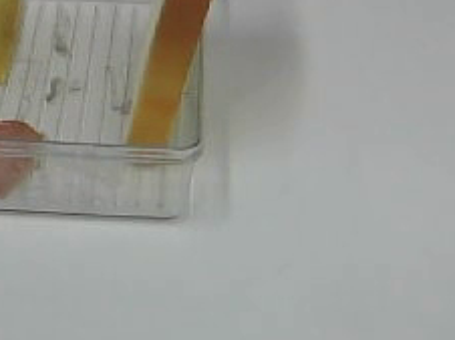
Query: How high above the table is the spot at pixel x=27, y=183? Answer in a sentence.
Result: Measured up from the table, the spot at pixel x=27, y=183 is at 0.019 metres.
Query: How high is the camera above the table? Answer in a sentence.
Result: The camera is 0.350 metres above the table.
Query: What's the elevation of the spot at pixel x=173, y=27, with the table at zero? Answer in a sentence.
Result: Relative to the table, the height of the spot at pixel x=173, y=27 is 0.082 metres.
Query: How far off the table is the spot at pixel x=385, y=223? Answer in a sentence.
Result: Relative to the table, the height of the spot at pixel x=385, y=223 is 0.000 metres.
